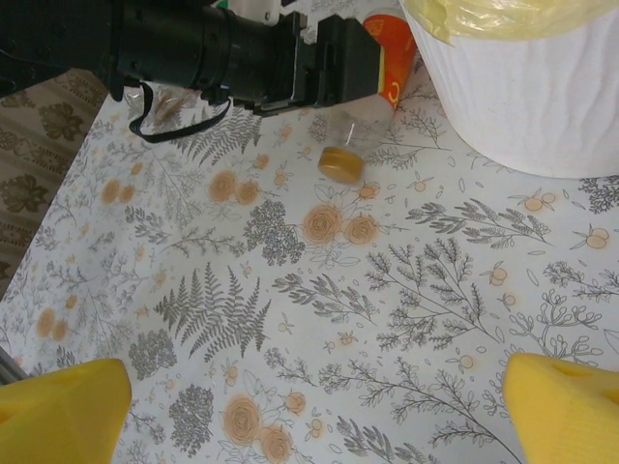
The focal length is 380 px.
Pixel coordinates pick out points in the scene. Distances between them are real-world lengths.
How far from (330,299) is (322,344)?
1.57 inches

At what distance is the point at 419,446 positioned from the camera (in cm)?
27.0

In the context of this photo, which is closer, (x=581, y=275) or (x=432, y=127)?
(x=581, y=275)

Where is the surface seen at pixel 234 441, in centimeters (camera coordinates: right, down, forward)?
(-7.0, 18.8, 33.6)

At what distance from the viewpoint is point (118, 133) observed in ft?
1.945

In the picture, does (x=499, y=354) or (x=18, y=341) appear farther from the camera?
(x=18, y=341)

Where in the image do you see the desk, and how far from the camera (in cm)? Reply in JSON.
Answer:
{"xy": [387, 319], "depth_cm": 31.0}

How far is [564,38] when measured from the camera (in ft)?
0.511

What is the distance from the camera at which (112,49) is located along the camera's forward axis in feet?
0.672

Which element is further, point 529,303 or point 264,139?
point 264,139

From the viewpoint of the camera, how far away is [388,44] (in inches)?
13.30

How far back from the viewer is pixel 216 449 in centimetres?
34.2

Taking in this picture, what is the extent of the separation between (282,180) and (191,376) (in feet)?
0.733

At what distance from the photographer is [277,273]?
37.3 centimetres

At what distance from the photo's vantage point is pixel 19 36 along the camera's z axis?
175mm

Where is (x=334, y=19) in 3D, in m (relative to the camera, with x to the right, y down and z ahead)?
(0.015, -0.147, 0.261)

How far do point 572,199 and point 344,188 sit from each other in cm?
18.6

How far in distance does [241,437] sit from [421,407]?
0.164 meters
